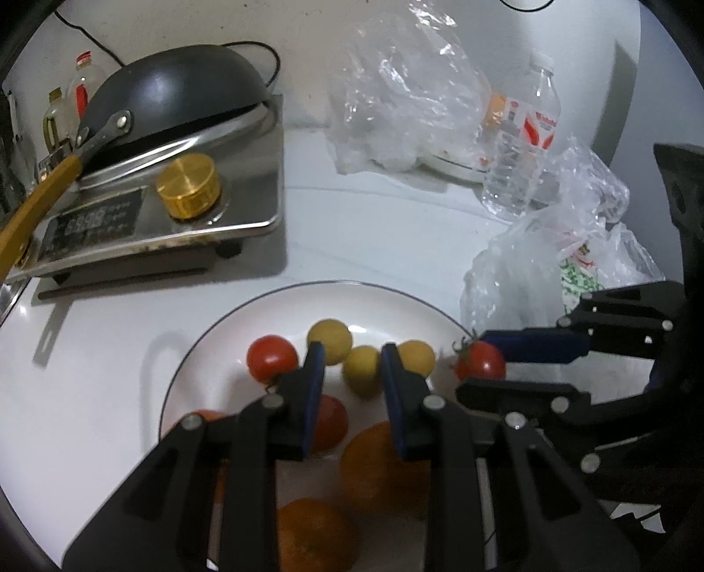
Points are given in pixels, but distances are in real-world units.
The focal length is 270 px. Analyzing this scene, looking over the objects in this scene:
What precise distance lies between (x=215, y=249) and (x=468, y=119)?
0.286 meters

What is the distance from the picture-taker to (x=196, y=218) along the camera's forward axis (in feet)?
0.455

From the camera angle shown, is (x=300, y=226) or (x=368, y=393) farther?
(x=300, y=226)

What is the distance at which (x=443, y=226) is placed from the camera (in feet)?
0.892

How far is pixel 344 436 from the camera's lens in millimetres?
123

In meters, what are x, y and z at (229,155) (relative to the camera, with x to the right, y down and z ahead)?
(-0.094, -0.101, 0.179)

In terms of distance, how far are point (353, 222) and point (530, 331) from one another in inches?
7.53

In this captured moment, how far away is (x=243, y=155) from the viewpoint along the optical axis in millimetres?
177

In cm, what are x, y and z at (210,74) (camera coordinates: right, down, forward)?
(-15.7, -23.7, 20.4)

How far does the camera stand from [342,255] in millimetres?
225

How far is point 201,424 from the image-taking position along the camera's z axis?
63 millimetres

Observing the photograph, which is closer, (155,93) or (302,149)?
(155,93)

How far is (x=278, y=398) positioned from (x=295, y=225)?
0.644 feet

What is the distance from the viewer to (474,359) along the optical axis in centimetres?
11.1

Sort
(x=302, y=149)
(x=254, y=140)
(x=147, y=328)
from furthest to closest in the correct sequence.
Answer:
(x=302, y=149) > (x=254, y=140) > (x=147, y=328)

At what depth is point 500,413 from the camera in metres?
0.087

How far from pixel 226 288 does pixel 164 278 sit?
0.210ft

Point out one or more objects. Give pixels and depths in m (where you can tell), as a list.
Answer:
- steel cooktop (247,207): 0.148 m
- dark wok (176,97): 0.182 m
- small yellow fruit (362,368): 0.133 m
- water bottle (524,145)
- brass knob (188,187): 0.122 m
